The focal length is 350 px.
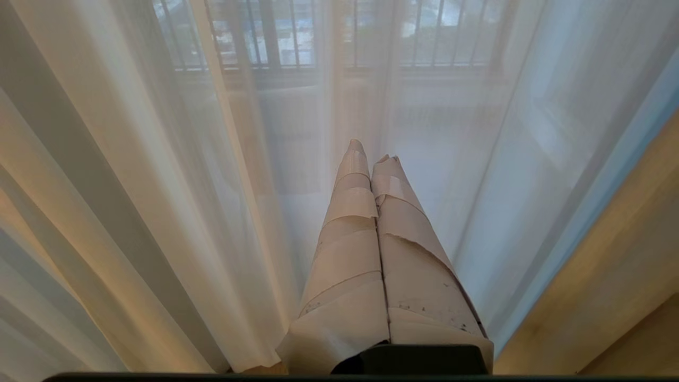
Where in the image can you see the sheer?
(159, 185)

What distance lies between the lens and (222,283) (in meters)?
0.873

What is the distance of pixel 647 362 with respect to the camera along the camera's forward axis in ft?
2.284
